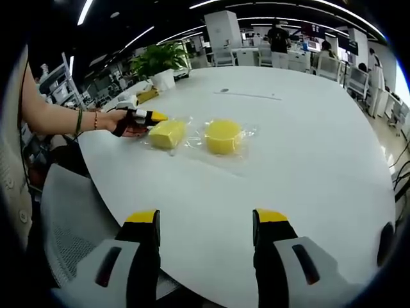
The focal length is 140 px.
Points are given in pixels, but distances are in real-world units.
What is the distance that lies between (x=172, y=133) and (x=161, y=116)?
9.6cm

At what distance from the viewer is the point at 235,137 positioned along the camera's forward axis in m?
0.269

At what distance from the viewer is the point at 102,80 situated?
151.26 inches

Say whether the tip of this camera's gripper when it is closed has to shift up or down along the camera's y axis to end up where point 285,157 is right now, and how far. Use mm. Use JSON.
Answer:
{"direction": "up", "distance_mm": 43}

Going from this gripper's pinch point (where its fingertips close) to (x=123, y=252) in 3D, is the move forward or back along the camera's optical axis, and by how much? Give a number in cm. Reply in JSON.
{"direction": "back", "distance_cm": 8.2}

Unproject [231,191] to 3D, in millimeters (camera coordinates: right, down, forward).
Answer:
(43, 69, 223)

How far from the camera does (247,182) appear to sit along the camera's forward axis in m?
0.228

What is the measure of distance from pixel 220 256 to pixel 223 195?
0.341ft

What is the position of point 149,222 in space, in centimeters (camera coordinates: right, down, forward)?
(-4.1, 5.0, 8.1)

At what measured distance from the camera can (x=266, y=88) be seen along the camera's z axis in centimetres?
50.4

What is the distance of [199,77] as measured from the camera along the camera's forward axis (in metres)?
0.845

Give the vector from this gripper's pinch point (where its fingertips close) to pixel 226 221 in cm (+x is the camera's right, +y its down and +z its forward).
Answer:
(2.1, 5.2, 6.0)

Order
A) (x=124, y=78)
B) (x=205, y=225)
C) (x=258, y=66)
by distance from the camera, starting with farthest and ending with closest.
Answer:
1. (x=124, y=78)
2. (x=258, y=66)
3. (x=205, y=225)

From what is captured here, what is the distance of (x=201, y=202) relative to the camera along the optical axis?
22.2 centimetres

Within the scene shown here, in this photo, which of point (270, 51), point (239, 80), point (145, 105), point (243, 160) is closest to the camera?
point (243, 160)

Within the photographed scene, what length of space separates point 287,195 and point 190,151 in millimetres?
228

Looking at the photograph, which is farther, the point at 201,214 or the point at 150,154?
the point at 150,154

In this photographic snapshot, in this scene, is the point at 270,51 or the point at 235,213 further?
the point at 270,51

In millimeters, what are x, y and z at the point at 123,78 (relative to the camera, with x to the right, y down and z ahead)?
(-3434, -3039, 4252)

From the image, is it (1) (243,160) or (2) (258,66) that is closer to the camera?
(1) (243,160)

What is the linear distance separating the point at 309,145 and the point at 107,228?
514 millimetres

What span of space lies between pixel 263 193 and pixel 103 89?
6.341 meters

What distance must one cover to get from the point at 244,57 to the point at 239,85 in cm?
267.8

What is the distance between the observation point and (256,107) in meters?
0.398

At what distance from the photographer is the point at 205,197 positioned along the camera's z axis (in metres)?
0.227

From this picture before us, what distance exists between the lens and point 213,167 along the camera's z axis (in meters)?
0.269

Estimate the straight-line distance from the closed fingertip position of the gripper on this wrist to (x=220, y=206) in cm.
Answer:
8.8
